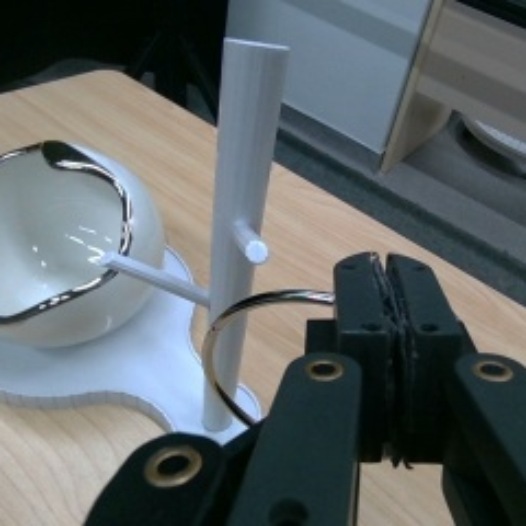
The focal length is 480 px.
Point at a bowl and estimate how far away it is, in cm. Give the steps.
Position in the image: (55, 207)
Endpoints: (2, 155), (94, 338)
Size in the image = √((94 - 2)² + (338 - 155)²) = 205 px
Real size ≈ 13.5 cm
Depth = focal length × real size / size in the image = 480 × 13.5 / 205 = 31.6 cm
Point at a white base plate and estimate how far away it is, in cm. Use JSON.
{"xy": [134, 367], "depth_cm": 32.6}
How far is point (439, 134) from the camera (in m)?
2.019
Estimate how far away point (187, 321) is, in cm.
36.2
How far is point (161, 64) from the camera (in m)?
1.578
